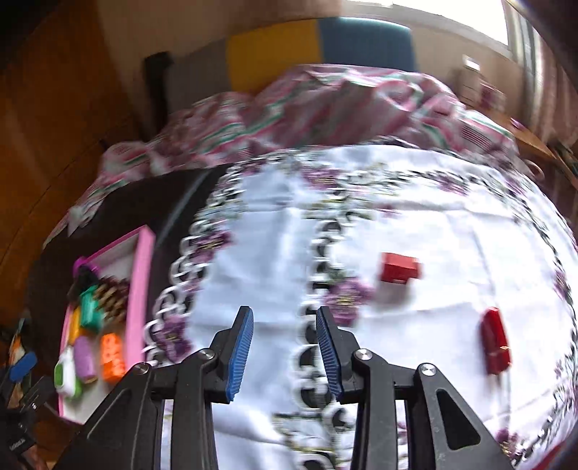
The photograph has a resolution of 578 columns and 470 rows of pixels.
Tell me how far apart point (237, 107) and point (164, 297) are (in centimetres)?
65.3

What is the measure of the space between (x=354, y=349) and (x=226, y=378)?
51 millimetres

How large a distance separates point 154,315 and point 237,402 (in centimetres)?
14.9

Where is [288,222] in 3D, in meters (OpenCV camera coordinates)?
(0.006, -0.041, 0.294)

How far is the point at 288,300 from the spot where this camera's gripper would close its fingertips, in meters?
0.099

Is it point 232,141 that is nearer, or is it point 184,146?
point 232,141

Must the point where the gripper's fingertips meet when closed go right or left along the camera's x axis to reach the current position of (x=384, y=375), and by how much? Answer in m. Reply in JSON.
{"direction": "right", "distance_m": 0.033}

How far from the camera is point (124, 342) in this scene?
0.705ft

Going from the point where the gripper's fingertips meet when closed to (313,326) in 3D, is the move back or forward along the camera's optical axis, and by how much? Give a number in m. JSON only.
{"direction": "forward", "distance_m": 0.077}

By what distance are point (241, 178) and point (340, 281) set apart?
25.9 cm

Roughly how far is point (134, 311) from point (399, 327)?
0.292 m

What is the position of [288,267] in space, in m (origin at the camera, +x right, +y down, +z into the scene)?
(0.005, 0.017, 0.252)

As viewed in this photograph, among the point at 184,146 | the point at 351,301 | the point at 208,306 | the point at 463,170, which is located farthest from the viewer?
the point at 184,146

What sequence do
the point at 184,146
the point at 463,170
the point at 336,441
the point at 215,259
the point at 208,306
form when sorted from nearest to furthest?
the point at 336,441
the point at 208,306
the point at 215,259
the point at 463,170
the point at 184,146

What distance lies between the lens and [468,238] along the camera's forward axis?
22.6 centimetres

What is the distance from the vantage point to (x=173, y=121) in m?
0.801

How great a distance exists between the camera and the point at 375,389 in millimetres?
56

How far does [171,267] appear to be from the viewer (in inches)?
11.05

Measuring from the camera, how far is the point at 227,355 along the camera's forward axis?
0.077 metres

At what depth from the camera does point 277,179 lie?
1.167 feet

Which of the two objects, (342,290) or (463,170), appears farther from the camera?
(463,170)

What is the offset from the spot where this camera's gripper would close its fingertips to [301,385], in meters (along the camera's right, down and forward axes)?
(0.014, 0.081, 0.043)

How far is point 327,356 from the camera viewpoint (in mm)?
87

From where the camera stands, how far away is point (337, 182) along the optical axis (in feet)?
1.078

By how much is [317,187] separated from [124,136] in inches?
56.31

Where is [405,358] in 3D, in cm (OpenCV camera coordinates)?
(11.3, 9.8, 16.9)

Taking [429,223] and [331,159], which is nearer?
[429,223]
